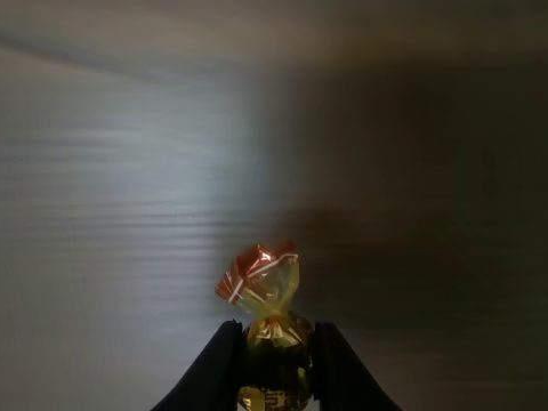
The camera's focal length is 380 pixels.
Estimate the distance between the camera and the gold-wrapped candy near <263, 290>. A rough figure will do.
Roughly 3 inches.
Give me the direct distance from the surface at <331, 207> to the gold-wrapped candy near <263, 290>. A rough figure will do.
Roughly 2 inches.
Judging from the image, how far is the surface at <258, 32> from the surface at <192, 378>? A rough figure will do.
Roughly 4 inches.
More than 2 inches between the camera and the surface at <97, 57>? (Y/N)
Y.
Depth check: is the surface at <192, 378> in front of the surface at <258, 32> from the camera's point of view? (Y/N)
Y.
